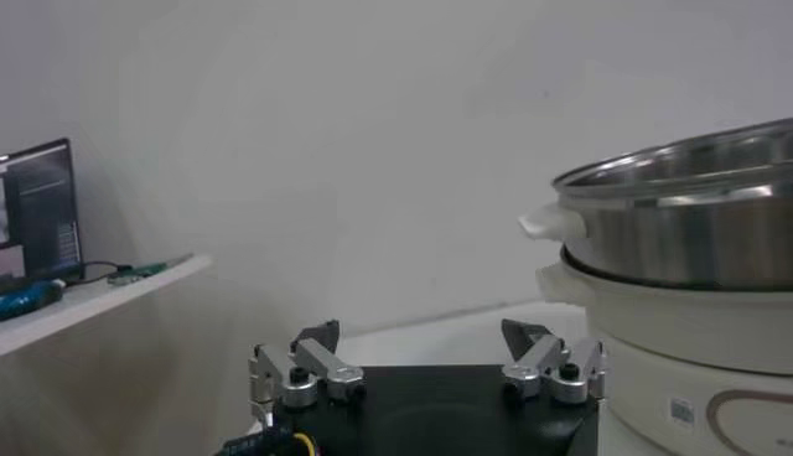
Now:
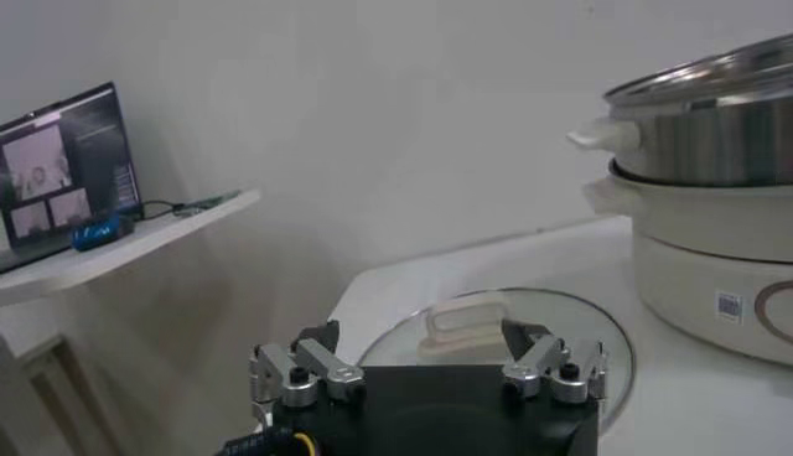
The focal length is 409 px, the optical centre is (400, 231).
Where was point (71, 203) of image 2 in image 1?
[4, 261]
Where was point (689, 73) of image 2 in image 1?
[632, 162]
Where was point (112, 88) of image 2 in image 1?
[66, 144]
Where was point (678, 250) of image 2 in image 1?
[630, 347]
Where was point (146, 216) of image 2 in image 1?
[87, 278]
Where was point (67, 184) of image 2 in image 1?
[3, 240]
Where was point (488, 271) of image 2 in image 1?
[446, 350]
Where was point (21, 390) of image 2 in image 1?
out of view
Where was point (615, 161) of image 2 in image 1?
[566, 248]
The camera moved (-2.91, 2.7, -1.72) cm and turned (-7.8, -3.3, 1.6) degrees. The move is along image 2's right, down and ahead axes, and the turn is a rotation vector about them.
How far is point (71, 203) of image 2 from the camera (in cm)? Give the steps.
Match in image 1: (4, 261)
Lens distortion: small
Without the rotation = (4, 261) rotated by (7.8, 3.3, -1.6) degrees = (48, 215)
Disparity in x = 48 - 71 = -23 px
Pixels from centre = 48 - 400 = -352 px
Depth = (focal length · move right - pixels from centre · move ahead) / disparity = (409 · (-2.91) - (-352) · (-1.72)) / (-23) = (-1190.19 - 605.44) / (-23) = -1795.63 / (-23) = 78.1 cm
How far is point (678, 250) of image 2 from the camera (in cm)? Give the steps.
Match in image 1: (630, 347)
Lens distortion: small
Without the rotation = (630, 347) rotated by (7.8, 3.3, -1.6) degrees = (657, 285)
Disparity in y = 285 - 250 = 35 px
Pixels from centre = 285 - 231 = 54 px
Depth = (focal length · move down - pixels from centre · move ahead) / disparity = (409 · 2.7 - 54 · (-1.72)) / 35 = (1104.3 - (-92.88)) / 35 = 1197.18 / 35 = 34.2 cm
